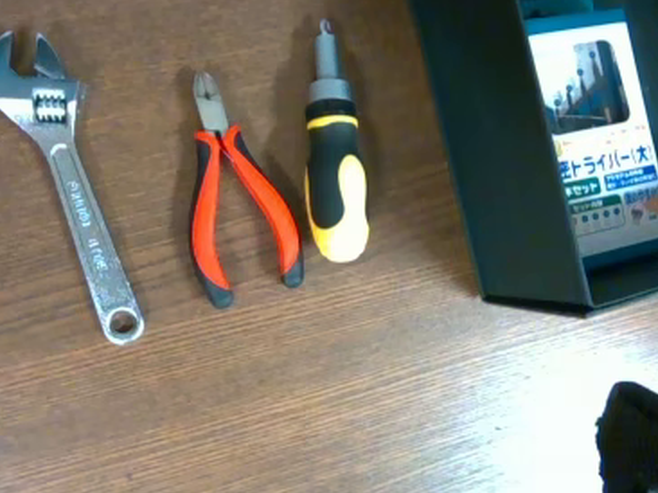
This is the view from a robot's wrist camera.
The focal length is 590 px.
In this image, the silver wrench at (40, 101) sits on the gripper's left.
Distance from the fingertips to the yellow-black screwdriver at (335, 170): 182 mm.
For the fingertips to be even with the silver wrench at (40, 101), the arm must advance 184 mm.
